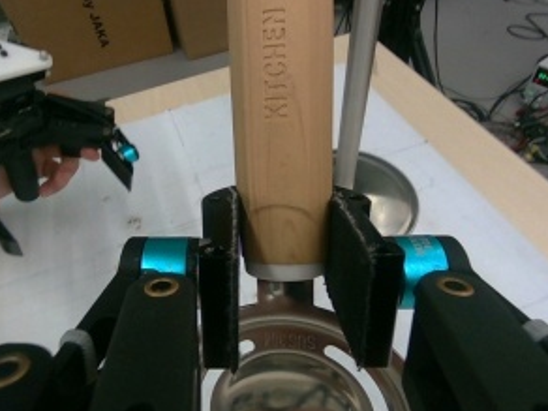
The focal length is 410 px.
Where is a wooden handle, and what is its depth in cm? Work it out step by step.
Position in the image: (280, 12)
Edge pixels: (235, 131), (331, 131)
Size in pixels = 331 − 235 = 96 px
Physical size ≈ 2.2 cm
Distance = focal length × physical size / size in pixels = 410 × 2.2 / 96 = 9.4 cm
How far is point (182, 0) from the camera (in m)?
1.698
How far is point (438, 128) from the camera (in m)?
0.492
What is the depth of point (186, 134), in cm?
51.7
